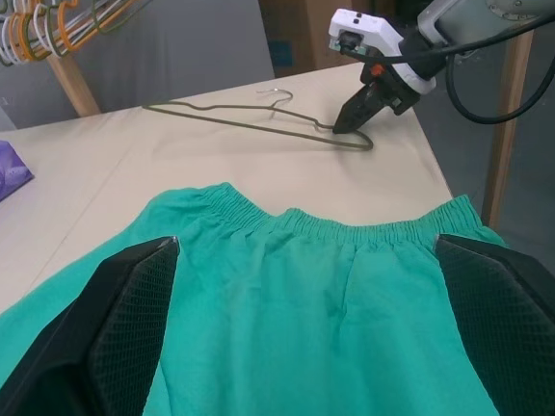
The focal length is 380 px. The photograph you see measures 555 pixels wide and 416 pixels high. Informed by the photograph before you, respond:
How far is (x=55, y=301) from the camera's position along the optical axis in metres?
0.313

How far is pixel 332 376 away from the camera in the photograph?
8.35 inches

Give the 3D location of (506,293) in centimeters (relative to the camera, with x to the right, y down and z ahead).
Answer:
(4.4, 1.7, 7.3)

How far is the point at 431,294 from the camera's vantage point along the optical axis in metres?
0.249

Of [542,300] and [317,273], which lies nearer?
[542,300]

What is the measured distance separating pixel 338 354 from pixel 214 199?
18.0cm

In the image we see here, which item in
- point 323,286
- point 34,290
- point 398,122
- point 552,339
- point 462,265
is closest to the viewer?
point 552,339

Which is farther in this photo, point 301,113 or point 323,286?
point 301,113

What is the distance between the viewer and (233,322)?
0.243 m

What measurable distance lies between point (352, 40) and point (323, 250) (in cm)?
20.4

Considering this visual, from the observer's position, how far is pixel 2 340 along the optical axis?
288mm

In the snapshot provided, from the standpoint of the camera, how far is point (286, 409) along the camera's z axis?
19.9cm

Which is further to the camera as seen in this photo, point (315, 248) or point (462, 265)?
point (315, 248)

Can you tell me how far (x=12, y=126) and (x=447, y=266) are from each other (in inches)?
39.05

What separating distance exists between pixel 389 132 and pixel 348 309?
0.251 m

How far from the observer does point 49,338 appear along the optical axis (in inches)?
2.45

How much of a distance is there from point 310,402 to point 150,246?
152 mm

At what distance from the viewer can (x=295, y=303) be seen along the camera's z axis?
9.79 inches

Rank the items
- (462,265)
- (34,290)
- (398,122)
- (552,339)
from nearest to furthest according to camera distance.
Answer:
(552,339)
(462,265)
(34,290)
(398,122)

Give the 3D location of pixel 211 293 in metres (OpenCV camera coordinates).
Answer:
(-0.048, 0.063, 0.280)

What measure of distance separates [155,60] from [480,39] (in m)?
0.681

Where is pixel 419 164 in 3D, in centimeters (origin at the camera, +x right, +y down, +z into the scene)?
(14.0, -4.3, 37.5)

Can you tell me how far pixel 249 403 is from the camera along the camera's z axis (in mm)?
203
